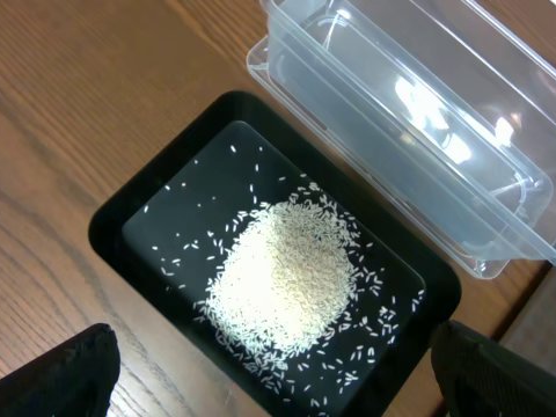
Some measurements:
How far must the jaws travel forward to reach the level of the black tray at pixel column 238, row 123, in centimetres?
29.3
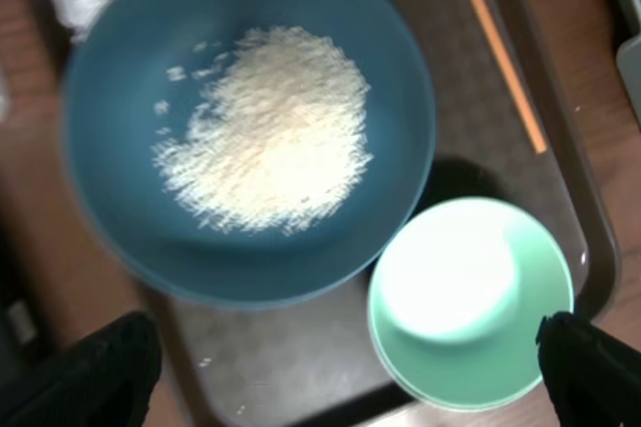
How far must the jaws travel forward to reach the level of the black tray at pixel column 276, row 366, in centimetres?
13.8
